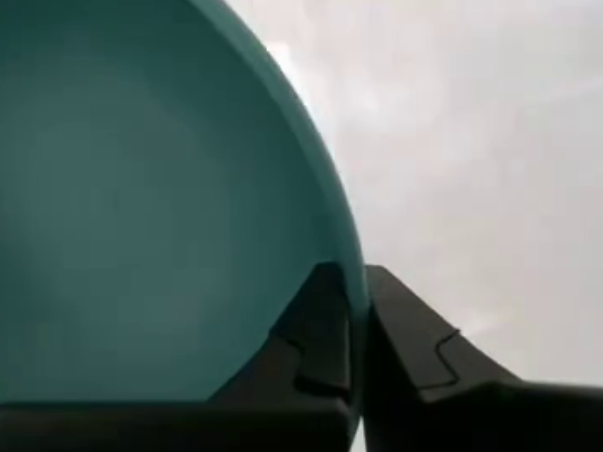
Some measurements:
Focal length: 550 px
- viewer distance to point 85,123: 12 centimetres
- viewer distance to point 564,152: 23 centimetres
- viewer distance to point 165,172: 13 centimetres
